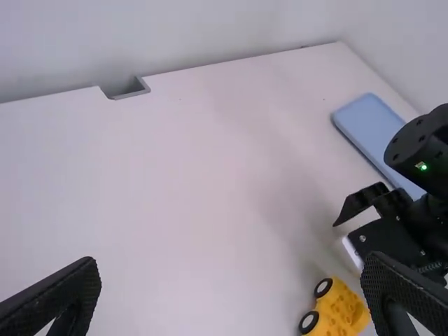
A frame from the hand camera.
What two moves in the plane at right angles to the fingers would put the TCP in line with the paler yellow block at 339,314? Roughly is fine.
121mm right / 203mm down
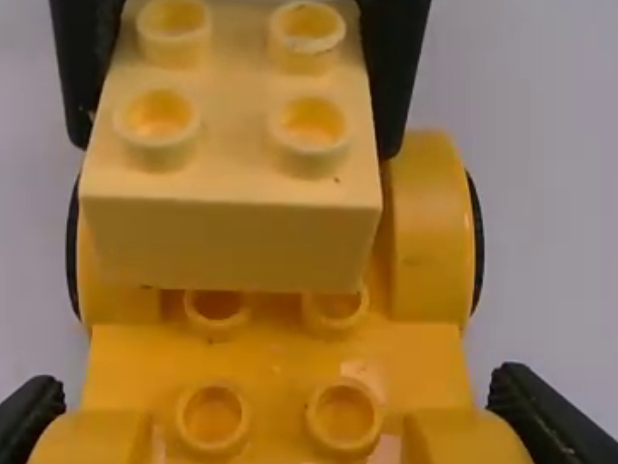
What two moves in the plane at right angles to the fingers would put the TCP in line with the yellow plastic block at 231,168? Roughly is fine.
5mm left / 40mm up
